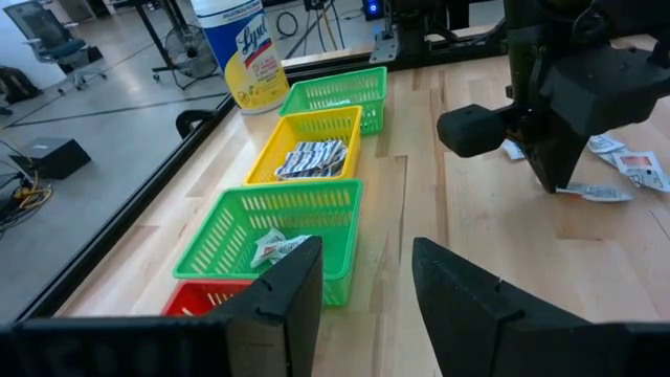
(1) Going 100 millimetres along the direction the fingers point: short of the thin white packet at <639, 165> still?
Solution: yes
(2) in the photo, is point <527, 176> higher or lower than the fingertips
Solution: higher
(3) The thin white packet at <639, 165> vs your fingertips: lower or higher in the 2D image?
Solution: higher
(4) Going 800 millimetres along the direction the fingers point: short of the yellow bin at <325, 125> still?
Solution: no
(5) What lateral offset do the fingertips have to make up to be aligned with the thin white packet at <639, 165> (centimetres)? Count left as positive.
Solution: -27.8
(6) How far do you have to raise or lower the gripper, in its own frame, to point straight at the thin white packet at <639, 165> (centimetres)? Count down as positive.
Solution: 3.1
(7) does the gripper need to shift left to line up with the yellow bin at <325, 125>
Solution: yes
